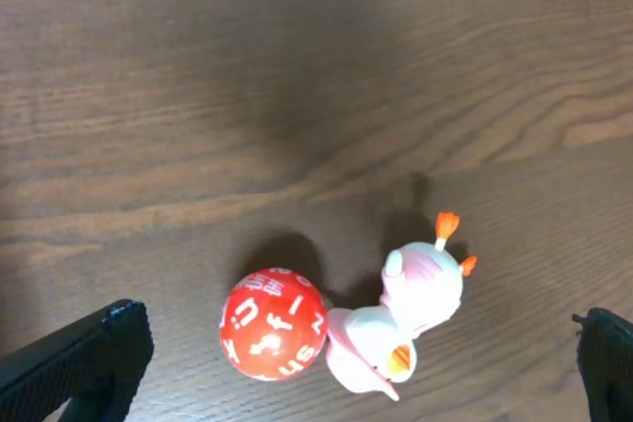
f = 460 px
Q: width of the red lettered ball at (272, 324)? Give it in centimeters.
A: Approx. 6.0 cm
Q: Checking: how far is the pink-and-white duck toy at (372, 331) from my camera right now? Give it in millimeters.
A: Approx. 276 mm
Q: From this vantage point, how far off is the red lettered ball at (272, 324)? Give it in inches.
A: Approx. 9.7 in
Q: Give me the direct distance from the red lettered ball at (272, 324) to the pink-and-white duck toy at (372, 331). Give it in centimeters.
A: Approx. 6.4 cm
